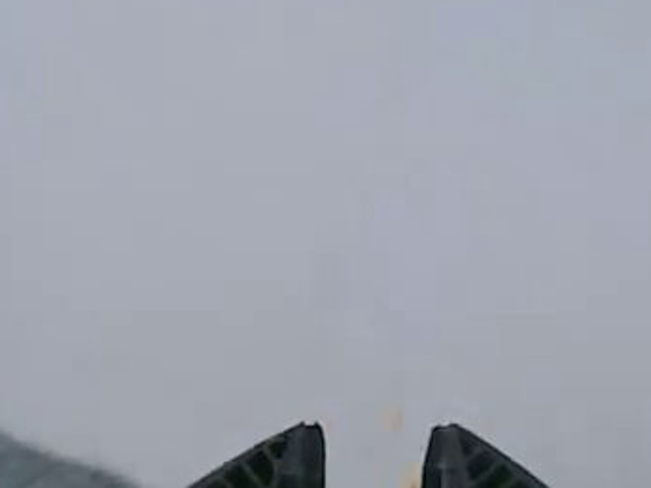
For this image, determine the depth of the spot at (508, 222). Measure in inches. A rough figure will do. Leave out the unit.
13
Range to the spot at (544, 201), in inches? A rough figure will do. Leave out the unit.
12
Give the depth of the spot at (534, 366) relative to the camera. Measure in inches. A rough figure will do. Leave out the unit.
14
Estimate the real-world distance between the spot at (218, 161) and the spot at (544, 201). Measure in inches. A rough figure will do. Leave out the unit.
5
